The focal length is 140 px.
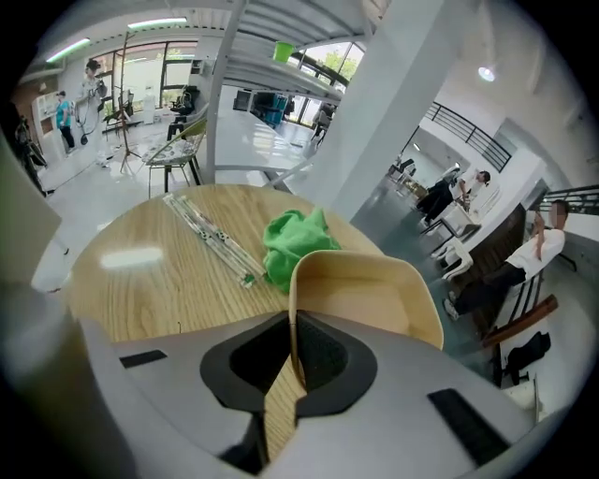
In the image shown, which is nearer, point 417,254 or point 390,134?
point 390,134

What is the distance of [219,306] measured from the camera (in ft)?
0.46

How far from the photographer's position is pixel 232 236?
202mm

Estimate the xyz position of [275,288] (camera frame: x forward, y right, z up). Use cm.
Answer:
(17.6, -2.8, -6.3)

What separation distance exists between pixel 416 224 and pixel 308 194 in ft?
8.39

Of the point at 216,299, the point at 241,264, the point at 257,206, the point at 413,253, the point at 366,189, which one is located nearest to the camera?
the point at 216,299

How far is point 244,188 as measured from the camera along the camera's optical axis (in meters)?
0.28

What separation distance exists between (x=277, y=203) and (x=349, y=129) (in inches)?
16.90

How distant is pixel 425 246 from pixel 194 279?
2.60m

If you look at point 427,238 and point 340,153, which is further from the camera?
point 427,238

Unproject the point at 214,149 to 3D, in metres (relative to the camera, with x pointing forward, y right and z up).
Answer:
(0.414, -0.297, 0.327)

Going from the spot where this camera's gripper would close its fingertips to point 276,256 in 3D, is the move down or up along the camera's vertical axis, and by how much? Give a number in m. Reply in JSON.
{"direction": "up", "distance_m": 0.033}

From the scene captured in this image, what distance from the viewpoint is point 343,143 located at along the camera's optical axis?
0.47 m

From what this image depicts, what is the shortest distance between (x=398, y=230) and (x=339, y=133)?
5.598 feet

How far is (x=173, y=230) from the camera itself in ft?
0.56

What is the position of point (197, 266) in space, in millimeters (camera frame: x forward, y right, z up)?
(157, -126, -33)

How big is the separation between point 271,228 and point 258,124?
5.149 ft

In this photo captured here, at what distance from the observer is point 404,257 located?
1313 millimetres

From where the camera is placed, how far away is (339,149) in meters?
0.48

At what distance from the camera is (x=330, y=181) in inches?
21.91

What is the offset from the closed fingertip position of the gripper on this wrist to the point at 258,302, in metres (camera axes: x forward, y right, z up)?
(0.054, -0.040, -0.023)

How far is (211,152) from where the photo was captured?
1.343 ft

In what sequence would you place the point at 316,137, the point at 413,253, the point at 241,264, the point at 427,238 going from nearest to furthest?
the point at 241,264 → the point at 413,253 → the point at 427,238 → the point at 316,137

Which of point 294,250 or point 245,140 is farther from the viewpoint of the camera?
point 245,140

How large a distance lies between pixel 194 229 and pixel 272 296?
0.15 metres

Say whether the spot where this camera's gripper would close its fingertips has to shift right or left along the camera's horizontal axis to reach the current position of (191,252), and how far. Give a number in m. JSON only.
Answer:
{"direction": "left", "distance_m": 0.135}

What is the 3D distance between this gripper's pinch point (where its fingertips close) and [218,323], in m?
0.09
